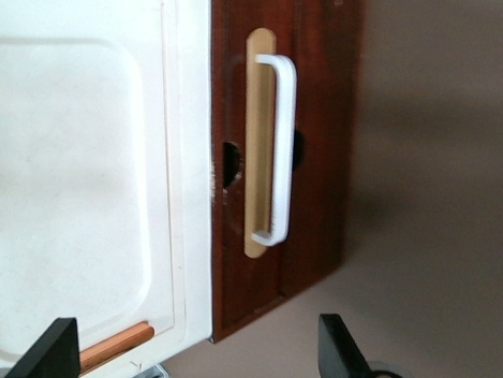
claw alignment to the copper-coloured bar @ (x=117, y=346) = 72 millimetres left, 112 millimetres down
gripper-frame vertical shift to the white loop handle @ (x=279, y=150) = 37 millimetres up
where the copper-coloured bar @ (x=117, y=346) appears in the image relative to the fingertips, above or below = below
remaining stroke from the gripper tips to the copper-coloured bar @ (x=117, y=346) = 145 millimetres
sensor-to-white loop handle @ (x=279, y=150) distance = 344 millimetres
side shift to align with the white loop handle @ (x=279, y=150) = 57 millimetres right
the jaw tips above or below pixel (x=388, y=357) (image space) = above
